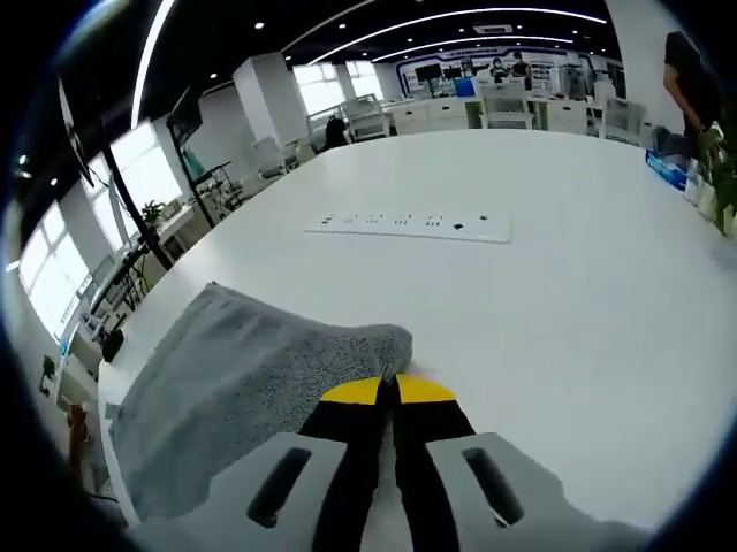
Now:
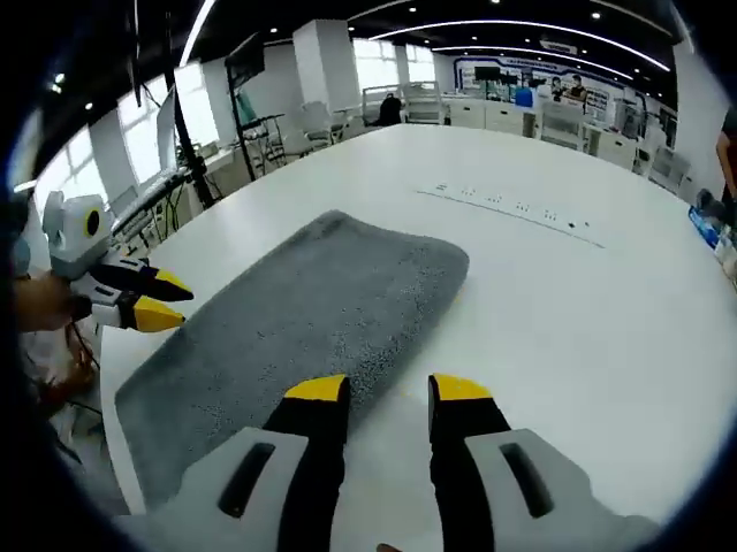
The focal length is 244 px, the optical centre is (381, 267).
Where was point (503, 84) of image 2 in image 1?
[448, 79]
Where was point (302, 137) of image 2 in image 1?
[257, 177]
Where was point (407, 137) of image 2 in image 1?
[326, 166]
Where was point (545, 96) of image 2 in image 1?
[484, 80]
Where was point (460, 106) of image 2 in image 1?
[402, 112]
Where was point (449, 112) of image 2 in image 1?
[393, 120]
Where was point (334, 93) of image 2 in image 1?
[281, 126]
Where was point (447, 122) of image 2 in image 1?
[392, 131]
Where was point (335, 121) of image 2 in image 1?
[287, 154]
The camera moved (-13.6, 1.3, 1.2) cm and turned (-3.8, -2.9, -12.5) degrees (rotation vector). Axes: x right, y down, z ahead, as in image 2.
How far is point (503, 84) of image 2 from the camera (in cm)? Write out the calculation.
Match in image 1: (448, 79)
Lens distortion: too large to triangulate
Estimated depth ≈ 377.5 cm
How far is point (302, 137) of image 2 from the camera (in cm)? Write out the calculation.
Match in image 1: (257, 177)
Lens distortion: too large to triangulate
Estimated depth ≈ 269.3 cm
